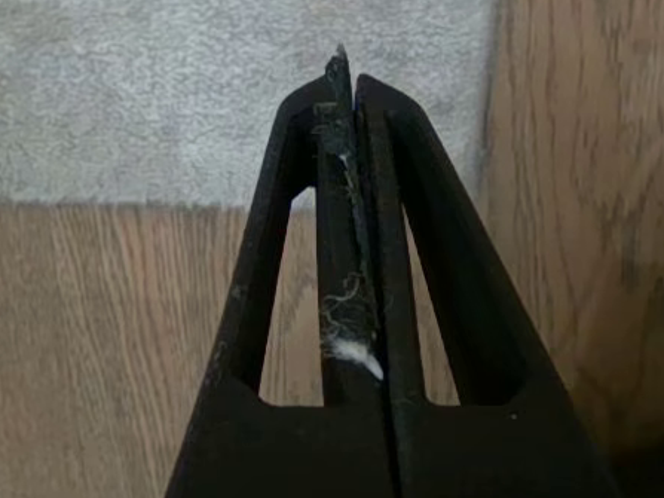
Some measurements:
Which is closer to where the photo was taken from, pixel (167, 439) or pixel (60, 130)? Pixel (60, 130).
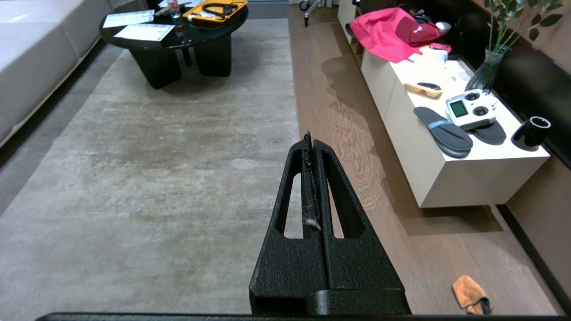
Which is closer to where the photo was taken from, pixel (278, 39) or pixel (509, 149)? Pixel (509, 149).
